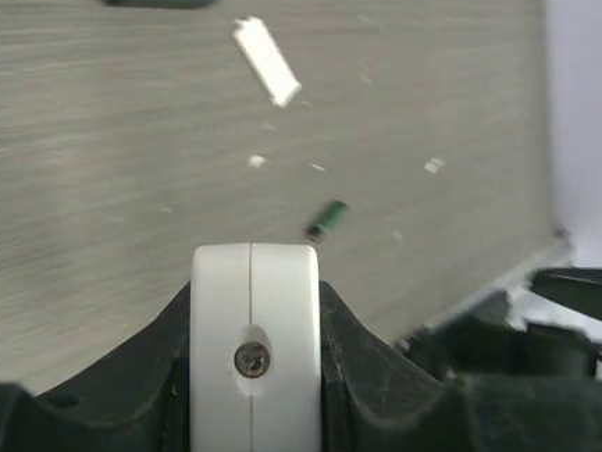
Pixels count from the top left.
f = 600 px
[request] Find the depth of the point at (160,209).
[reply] From the look of it, the point at (160,209) is 37.5 centimetres from the camera.
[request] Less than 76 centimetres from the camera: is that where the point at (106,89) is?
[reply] Yes
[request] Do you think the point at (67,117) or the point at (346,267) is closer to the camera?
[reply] Between the point at (67,117) and the point at (346,267), the one closer to the camera is the point at (67,117).
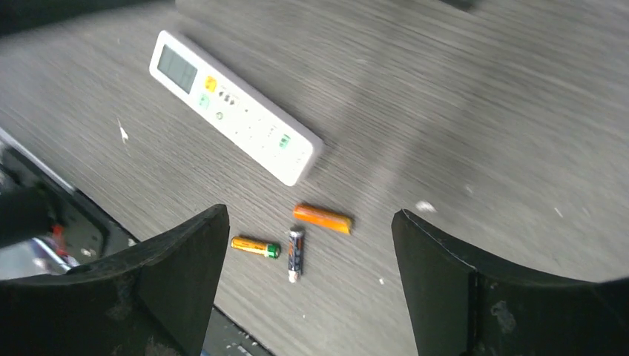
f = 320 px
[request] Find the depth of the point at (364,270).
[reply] From the look of it, the point at (364,270) is 22.7 centimetres from the camera.
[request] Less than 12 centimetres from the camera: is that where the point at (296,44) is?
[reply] No
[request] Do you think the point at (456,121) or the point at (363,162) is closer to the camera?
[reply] Between the point at (456,121) and the point at (363,162), the one closer to the camera is the point at (456,121).
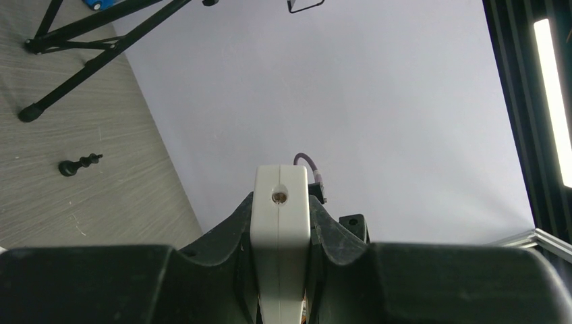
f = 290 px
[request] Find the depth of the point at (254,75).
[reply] From the look of it, the point at (254,75) is 78.9 centimetres from the camera.
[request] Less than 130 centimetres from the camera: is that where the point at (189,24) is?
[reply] Yes
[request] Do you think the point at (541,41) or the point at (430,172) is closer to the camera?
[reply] Between the point at (541,41) and the point at (430,172), the one closer to the camera is the point at (430,172).
